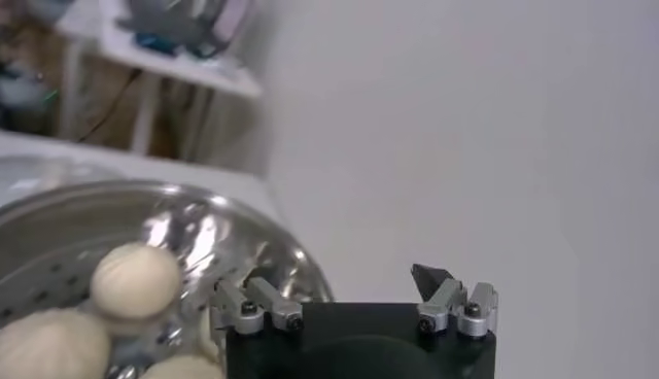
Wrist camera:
Question: Of the surface at (x=130, y=343) and the surface at (x=151, y=233), which has the smaller depth?
Answer: surface at (x=130, y=343)

Question: how far away is the surface at (x=151, y=233) from the surface at (x=322, y=229)
Give it in inches. Just the number.
Answer: 13.7

Question: i need the depth for the surface at (x=285, y=19)
Give it in inches. Just the number.
Answer: 38.3

Question: Please determine how far apart the surface at (x=507, y=242) and the surface at (x=285, y=19) are. Give it in inches. Just the number.
Answer: 34.6

Question: Compare the depth of the surface at (x=183, y=150) and the surface at (x=500, y=323); which is closer to the camera?
Answer: surface at (x=500, y=323)

Question: From this vantage point, how far off is the surface at (x=322, y=229)? Give it in inches. Just the number.
Answer: 27.0

Question: The surface at (x=507, y=242) closer than 6.1 inches to the lens? Write 1 for yes and 0 for no.
Answer: 0

Question: Estimate how far the surface at (x=183, y=150) lies from the surface at (x=500, y=323) in the physical scene. Give it in inches. Just the number.
Answer: 68.4

